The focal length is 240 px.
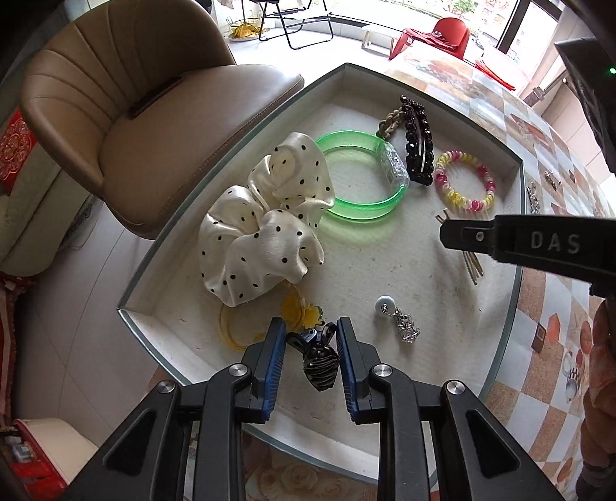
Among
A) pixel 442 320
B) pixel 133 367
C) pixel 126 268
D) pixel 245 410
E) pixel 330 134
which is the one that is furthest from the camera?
pixel 126 268

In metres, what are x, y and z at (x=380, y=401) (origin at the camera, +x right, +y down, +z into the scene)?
(0.023, 0.047, 0.063)

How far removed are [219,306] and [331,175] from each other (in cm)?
12.0

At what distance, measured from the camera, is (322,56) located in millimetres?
1223

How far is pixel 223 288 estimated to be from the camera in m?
0.123

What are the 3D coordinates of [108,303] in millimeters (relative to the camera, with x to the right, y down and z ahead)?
(-778, 193, 685)

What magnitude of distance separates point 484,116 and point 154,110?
0.635m

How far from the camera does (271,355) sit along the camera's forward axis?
0.279 feet

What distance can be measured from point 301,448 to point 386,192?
174 millimetres

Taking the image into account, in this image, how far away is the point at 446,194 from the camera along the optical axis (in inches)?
6.63

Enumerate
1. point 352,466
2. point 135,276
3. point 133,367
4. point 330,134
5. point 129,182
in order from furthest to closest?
point 133,367 → point 129,182 → point 330,134 → point 135,276 → point 352,466

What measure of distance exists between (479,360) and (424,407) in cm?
9.5

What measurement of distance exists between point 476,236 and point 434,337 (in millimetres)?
70

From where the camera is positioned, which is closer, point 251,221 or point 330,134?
point 251,221

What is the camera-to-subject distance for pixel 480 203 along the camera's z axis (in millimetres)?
162

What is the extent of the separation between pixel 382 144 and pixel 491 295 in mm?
144

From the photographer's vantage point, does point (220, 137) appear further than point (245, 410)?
Yes

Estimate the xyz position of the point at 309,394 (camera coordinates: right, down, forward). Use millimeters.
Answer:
(1, 83, 123)

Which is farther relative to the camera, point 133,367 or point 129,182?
point 133,367

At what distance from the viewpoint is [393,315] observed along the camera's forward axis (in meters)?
0.136

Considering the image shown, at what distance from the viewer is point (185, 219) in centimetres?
13.2

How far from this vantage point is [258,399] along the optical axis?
65 millimetres

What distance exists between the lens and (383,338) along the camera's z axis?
0.439 feet
